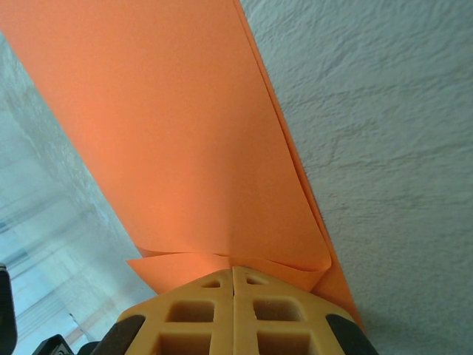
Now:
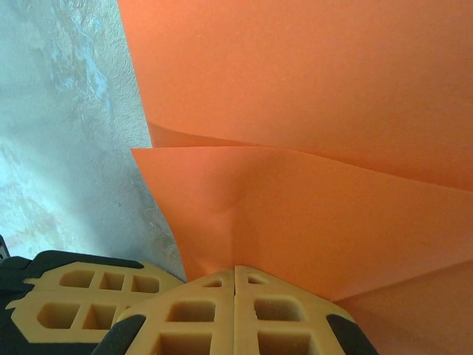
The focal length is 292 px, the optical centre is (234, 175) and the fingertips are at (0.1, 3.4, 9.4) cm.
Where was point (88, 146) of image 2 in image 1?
[112, 252]
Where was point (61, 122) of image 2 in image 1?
[95, 237]
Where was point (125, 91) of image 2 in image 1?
[117, 221]
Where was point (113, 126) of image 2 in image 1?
[120, 241]
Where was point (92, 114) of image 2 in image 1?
[107, 233]
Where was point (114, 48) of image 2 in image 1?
[102, 197]
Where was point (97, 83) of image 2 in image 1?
[103, 216]
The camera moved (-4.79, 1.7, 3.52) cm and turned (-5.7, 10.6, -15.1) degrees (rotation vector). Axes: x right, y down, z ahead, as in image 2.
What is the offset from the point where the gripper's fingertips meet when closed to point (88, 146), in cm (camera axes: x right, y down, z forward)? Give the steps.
Match in image 1: (112, 252)
Lens distortion: small
With the camera's turn undone = (112, 252) rotated by (5.7, -10.6, 15.1) degrees = (31, 184)
Shift in x = 31 - 88 = -57 px
Pixels from centre = 31 - 234 = -203 px
Depth = (focal length * move right - pixels from centre * move ahead) / shift = (292 * (-4.79) - (-203) * 3.52) / (-57) = (-1398.68 - (-714.56)) / (-57) = -684.12 / (-57) = 12.0 cm
Right of the camera = (x - centre x) * depth / focal length = (88 - 234) * 12.0 / 292 = -6.0 cm
Down from the camera = (y - centre y) * depth / focal length = (146 - 175) * 12.0 / 292 = -1.2 cm
Offset = (right, down, depth) - fingertips = (-6.0, -1.2, 12.0) - (0.1, 3.4, 9.4) = (-6.1, -4.6, 2.6) cm
Between the fingers? no
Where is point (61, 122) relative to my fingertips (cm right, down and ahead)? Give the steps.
Match in image 1: (95, 237)
Lens distortion: small
With the camera's turn undone = (95, 237) rotated by (5.7, -10.6, 15.1) degrees = (15, 163)
Shift in x = 15 - 61 = -46 px
Pixels from centre = 15 - 234 = -219 px
Depth = (focal length * move right - pixels from centre * move ahead) / shift = (292 * (-4.79) - (-219) * 3.52) / (-46) = (-1398.68 - (-770.88)) / (-46) = -627.8 / (-46) = 13.6 cm
Right of the camera = (x - centre x) * depth / focal length = (61 - 234) * 13.6 / 292 = -8.1 cm
Down from the camera = (y - centre y) * depth / focal length = (122 - 175) * 13.6 / 292 = -2.5 cm
Offset = (right, down, depth) - fingertips = (-8.1, -2.5, 13.6) - (0.1, 3.4, 9.4) = (-8.2, -5.9, 4.2) cm
Between the fingers? no
